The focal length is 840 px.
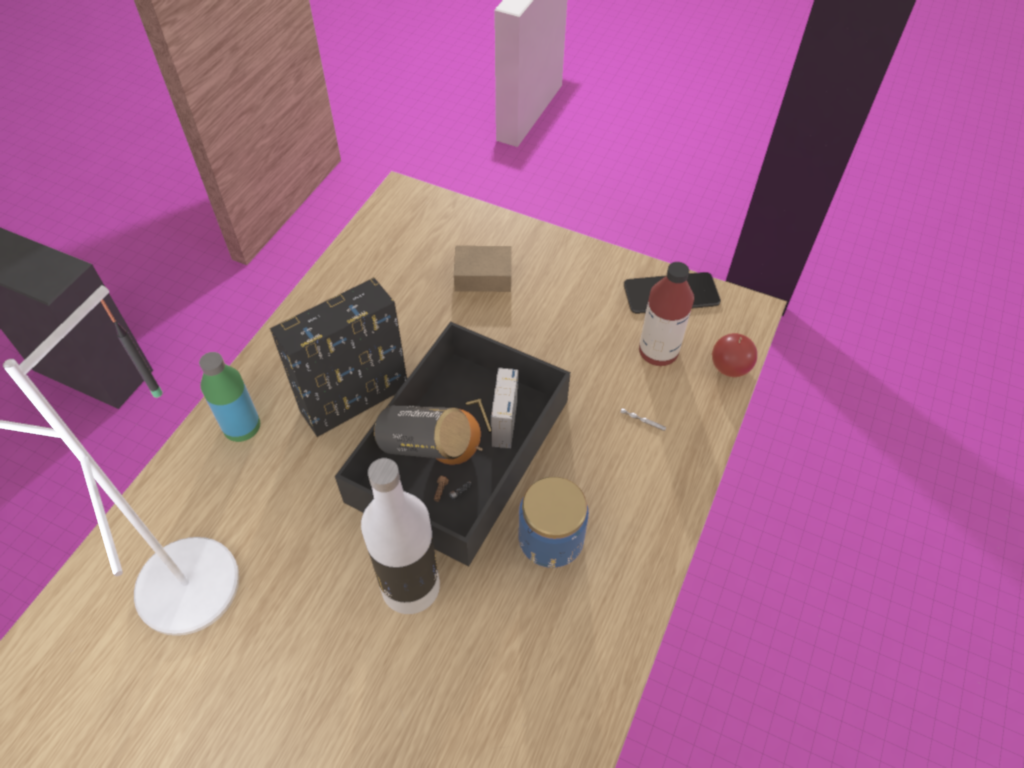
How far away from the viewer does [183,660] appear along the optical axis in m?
1.031

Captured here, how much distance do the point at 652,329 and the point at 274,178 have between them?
66.02 inches

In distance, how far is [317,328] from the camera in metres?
1.084

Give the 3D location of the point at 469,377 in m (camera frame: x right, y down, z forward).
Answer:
(-0.065, -0.010, 1.280)

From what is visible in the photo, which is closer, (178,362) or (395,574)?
(395,574)

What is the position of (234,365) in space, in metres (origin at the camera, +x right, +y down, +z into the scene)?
(-0.429, -0.029, 1.294)

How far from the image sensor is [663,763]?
1750 millimetres

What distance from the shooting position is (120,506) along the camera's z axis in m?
0.892

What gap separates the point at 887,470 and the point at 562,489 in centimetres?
143.0

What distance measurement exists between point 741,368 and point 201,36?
1592 millimetres

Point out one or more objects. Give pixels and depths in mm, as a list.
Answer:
- pen (138, 360): 820 mm

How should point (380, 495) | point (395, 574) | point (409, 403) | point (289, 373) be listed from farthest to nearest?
point (409, 403), point (289, 373), point (395, 574), point (380, 495)

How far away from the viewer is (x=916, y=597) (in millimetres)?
1964

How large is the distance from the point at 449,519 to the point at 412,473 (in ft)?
0.296

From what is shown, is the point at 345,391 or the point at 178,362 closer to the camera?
the point at 345,391

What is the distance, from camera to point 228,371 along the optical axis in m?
1.121

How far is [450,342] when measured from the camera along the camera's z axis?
127.3 centimetres

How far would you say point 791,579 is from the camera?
6.520 feet
